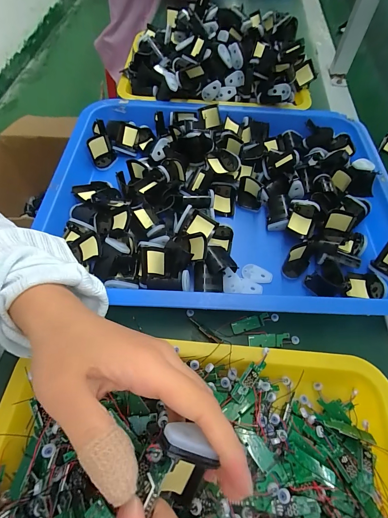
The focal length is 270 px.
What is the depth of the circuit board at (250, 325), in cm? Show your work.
Edges: (231, 329), (270, 318)
Physical size ~ 4.4 cm
Apparent size = sqrt((270 - 231)**2 + (329 - 318)**2) = 41 px
Distance from the camera = focal length * physical size / apparent size = 270 * 4.4 / 41 = 29.0 cm
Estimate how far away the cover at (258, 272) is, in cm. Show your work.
Edges: (242, 268), (272, 280)
Physical size ~ 3.8 cm
Apparent size = sqrt((272 - 242)**2 + (280 - 268)**2) = 32 px
Distance from the camera = focal length * physical size / apparent size = 270 * 3.8 / 32 = 32.1 cm
